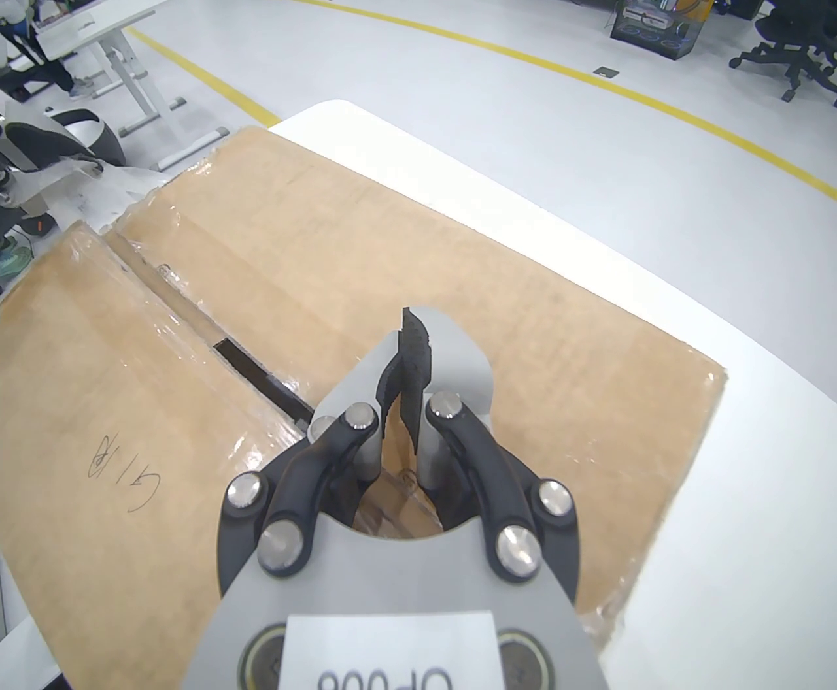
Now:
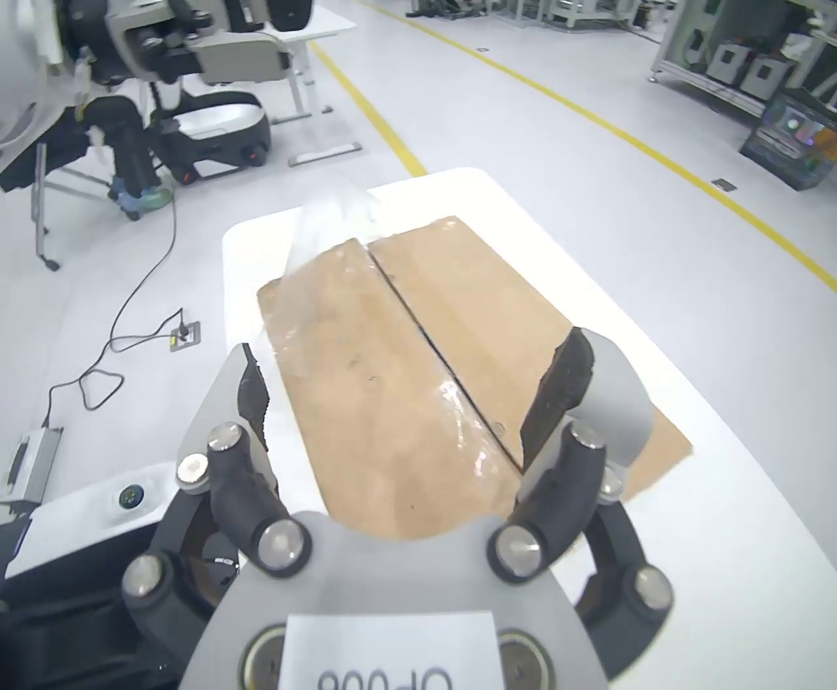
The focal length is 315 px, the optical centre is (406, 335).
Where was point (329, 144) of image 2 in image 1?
[190, 139]
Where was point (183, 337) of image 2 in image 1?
hidden
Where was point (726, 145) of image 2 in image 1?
[597, 33]
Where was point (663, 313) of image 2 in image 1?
[586, 213]
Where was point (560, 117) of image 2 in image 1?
[432, 46]
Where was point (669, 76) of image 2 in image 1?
out of view
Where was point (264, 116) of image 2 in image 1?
[106, 129]
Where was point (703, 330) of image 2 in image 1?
[628, 218]
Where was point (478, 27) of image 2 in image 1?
out of view
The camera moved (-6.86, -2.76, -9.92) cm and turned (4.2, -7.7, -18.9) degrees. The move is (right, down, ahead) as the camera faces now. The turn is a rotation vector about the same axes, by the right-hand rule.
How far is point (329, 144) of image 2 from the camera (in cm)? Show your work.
Match in image 1: (190, 139)
Lens distortion: too large to triangulate
Depth by eye: about 202.6 cm
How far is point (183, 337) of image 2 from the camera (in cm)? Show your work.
Match in image 1: hidden, so can't triangulate
Depth by eye: about 124.4 cm
